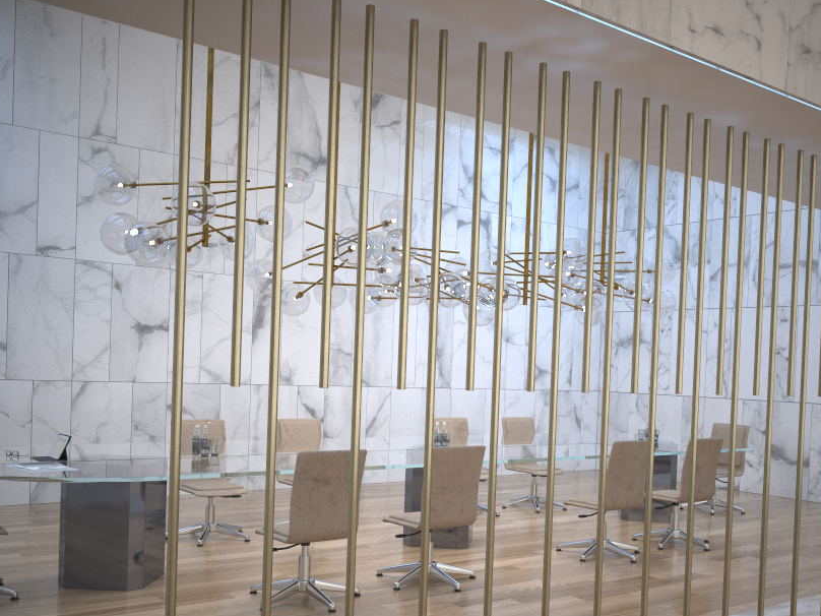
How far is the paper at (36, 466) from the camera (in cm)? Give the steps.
Edges: (8, 466), (66, 465)
Real size ≈ 35.5 cm
Size in pixels = √((66 − 8)² + (466 − 465)²) = 58 px
Focal length ≈ 900 px
Depth = focal length × real size / size in pixels = 900 × 35.5 / 58 = 550.9 cm
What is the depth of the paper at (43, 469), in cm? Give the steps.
Edges: (17, 469), (77, 468)
Real size ≈ 35.5 cm
Size in pixels = √((77 − 17)² + (469 − 468)²) = 60 px
Depth = focal length × real size / size in pixels = 900 × 35.5 / 60 = 532.5 cm
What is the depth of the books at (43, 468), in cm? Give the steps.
Edges: (12, 467), (68, 467)
Real size ≈ 33.8 cm
Size in pixels = 68 − 12 = 56 px
Depth = focal length × real size / size in pixels = 900 × 33.8 / 56 = 543.2 cm
